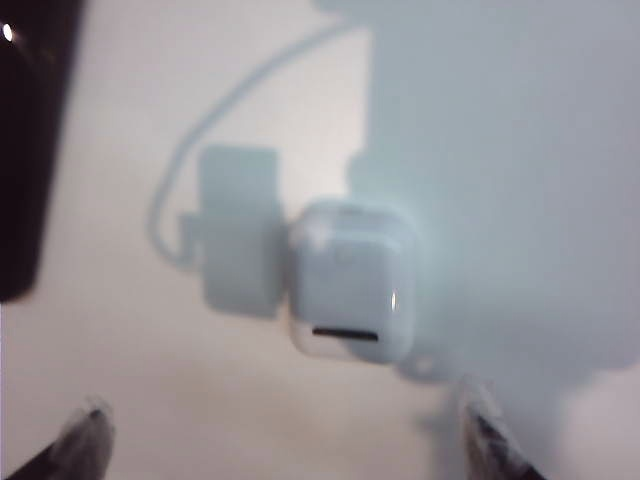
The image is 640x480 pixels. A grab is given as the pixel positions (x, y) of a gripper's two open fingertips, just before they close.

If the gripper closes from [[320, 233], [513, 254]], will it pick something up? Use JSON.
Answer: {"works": false, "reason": "finger_hits_object"}

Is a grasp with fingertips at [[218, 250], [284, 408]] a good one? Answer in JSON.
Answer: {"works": false, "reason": "misses"}

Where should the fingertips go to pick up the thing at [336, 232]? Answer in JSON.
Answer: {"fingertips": [[269, 273], [448, 286]]}

